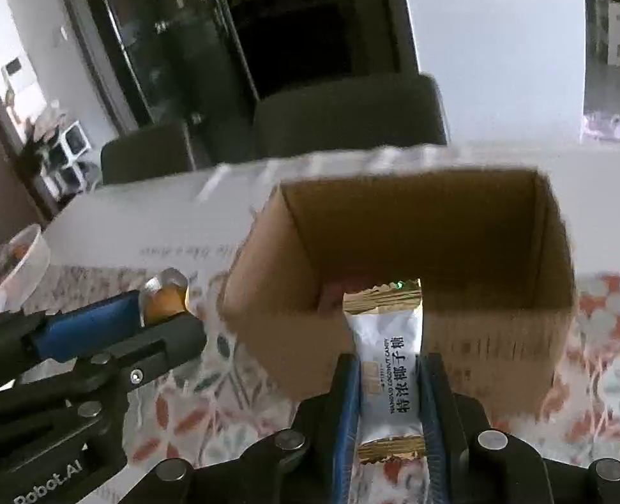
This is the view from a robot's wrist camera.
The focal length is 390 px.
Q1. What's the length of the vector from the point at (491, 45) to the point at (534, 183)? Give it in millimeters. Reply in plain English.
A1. Straight-line distance, the point at (491, 45) to the point at (534, 183): 1092 mm.

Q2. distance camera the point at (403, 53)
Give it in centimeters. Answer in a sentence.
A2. The point at (403, 53) has a depth from the camera of 119.0 cm.

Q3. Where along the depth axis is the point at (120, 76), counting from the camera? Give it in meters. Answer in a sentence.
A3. The z-distance from the camera to the point at (120, 76) is 1.713 m.

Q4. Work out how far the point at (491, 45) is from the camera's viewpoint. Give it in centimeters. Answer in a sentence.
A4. The camera is separated from the point at (491, 45) by 106.6 cm.

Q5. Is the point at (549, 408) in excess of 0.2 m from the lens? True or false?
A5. true

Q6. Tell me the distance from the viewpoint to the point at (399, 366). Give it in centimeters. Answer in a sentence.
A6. The camera is separated from the point at (399, 366) by 11.5 cm.

